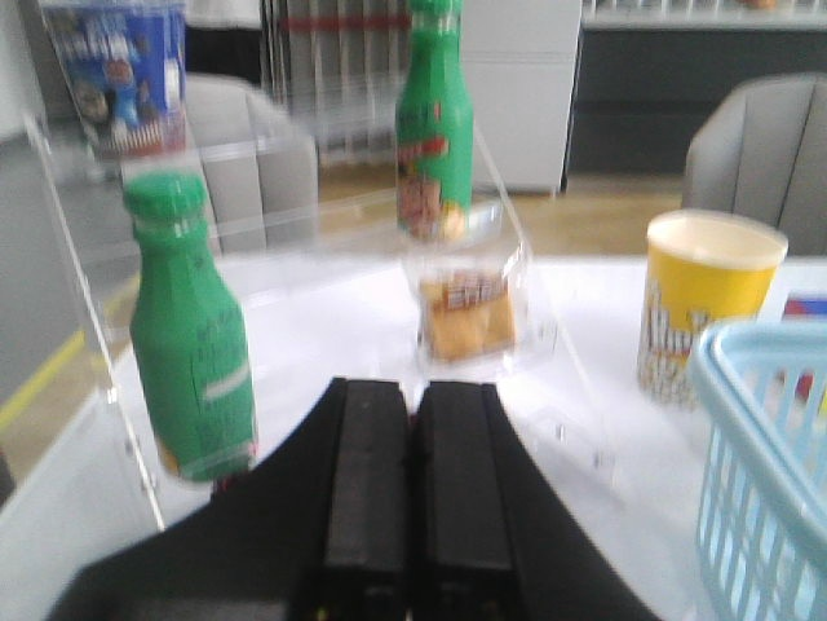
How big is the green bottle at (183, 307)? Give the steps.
Physical size ≈ 19.2 cm
Edges: (156, 172), (217, 478)
Size in the image = √((217 − 156)² + (478 − 172)²) = 312 px
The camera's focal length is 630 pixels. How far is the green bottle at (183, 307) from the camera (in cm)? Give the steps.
Distance from the camera = focal length × physical size / size in the image = 630 × 19.2 / 312 = 38.8 cm
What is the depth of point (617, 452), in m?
0.599
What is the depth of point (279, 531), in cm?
7.4
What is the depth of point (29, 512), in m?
0.531
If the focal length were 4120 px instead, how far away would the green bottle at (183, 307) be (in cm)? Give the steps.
Distance from the camera = focal length × physical size / size in the image = 4120 × 19.2 / 312 = 253.5 cm
